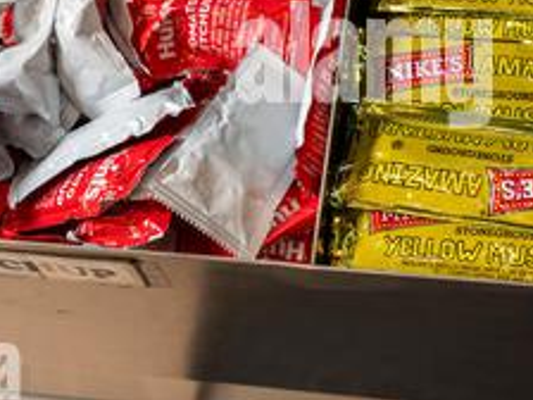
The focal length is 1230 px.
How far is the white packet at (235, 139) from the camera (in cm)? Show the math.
Edges: (297, 71), (192, 226)
Actual size ≈ 5.6 cm
Size in the image = √((297 - 192)² + (226 - 71)²) = 187 px
Depth = focal length × actual size / size in the image = 1230 × 5.6 / 187 = 36.8 cm
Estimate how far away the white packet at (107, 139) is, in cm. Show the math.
Edges: (9, 188), (187, 89)
Actual size ≈ 6.3 cm
Size in the image = √((187 - 9)² + (188 - 89)²) = 204 px
Depth = focal length × actual size / size in the image = 1230 × 6.3 / 204 = 38.0 cm
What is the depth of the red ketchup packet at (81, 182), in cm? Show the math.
Edges: (2, 229), (173, 142)
Actual size ≈ 5.7 cm
Size in the image = √((173 - 2)² + (229 - 142)²) = 192 px
Depth = focal length × actual size / size in the image = 1230 × 5.7 / 192 = 36.5 cm
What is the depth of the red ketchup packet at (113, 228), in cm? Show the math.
Edges: (67, 231), (171, 225)
Actual size ≈ 3.1 cm
Size in the image = √((171 - 67)² + (231 - 225)²) = 104 px
Depth = focal length × actual size / size in the image = 1230 × 3.1 / 104 = 36.7 cm
